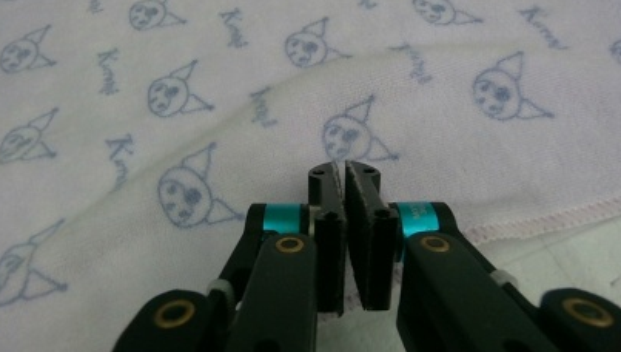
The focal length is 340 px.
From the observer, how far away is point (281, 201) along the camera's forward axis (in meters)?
0.098

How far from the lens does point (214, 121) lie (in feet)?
0.418

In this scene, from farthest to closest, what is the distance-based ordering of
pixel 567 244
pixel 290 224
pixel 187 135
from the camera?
pixel 187 135 > pixel 567 244 > pixel 290 224

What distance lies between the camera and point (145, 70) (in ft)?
0.463

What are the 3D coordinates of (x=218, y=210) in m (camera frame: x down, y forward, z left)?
(0.012, 0.112, 0.031)

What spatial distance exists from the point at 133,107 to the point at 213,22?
0.053 m

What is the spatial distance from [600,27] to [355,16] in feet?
0.323

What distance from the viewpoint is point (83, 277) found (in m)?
0.105

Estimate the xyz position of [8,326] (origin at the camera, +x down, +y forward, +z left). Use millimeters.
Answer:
(46, 100, 92)

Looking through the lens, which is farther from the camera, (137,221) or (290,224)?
(137,221)

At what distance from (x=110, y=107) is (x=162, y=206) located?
2.08 inches

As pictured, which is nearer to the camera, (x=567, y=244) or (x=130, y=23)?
(x=567, y=244)

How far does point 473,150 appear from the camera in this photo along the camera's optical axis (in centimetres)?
11.6

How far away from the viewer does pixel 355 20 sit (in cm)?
14.6

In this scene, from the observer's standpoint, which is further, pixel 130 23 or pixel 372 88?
pixel 130 23

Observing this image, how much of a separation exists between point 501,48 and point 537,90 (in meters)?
0.023

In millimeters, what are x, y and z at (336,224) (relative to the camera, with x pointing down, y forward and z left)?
(11, 75, -6)

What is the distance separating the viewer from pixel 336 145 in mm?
120

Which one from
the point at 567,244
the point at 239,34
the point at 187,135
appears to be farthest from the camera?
the point at 239,34

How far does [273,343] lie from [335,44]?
4.83 inches

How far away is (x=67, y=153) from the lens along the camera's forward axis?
126mm

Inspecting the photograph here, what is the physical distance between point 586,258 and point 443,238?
0.063 m

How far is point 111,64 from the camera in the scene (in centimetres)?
14.4
